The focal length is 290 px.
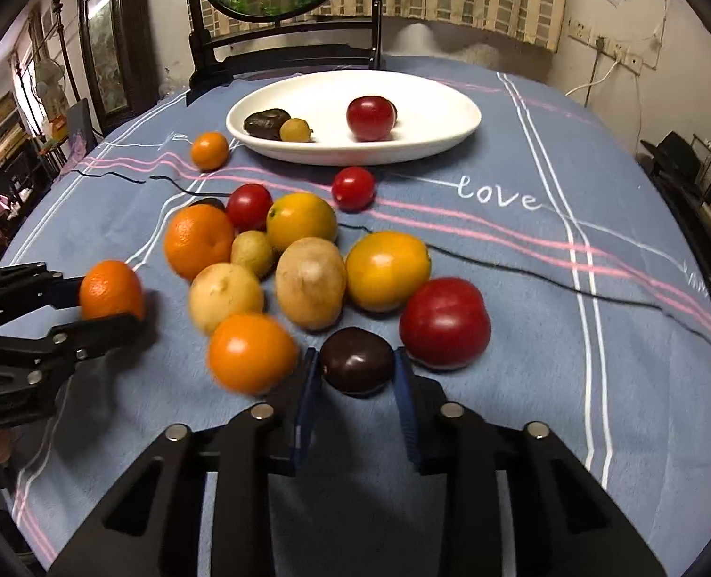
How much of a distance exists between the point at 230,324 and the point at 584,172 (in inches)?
13.10

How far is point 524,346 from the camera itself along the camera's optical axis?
0.127m

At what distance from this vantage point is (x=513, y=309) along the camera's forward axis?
0.139m

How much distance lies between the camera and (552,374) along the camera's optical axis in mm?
116

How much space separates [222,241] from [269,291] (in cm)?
3.9

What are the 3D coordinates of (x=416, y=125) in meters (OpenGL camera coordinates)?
(0.062, 0.166, -0.257)

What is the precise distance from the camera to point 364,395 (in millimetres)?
121

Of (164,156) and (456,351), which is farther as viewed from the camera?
(164,156)

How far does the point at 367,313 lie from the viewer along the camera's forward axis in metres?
0.145

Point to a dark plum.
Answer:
(356,361)

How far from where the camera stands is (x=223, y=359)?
0.101m

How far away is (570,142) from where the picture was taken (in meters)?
0.244

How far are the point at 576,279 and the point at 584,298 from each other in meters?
0.014

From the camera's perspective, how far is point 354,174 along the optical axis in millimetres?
178

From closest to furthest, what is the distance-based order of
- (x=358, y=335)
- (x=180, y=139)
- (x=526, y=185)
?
(x=358, y=335) < (x=526, y=185) < (x=180, y=139)

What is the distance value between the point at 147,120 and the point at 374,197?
48.5cm

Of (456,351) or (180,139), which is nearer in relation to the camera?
(456,351)

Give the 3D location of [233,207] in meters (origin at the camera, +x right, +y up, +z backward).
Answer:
(-0.077, 0.051, -0.168)
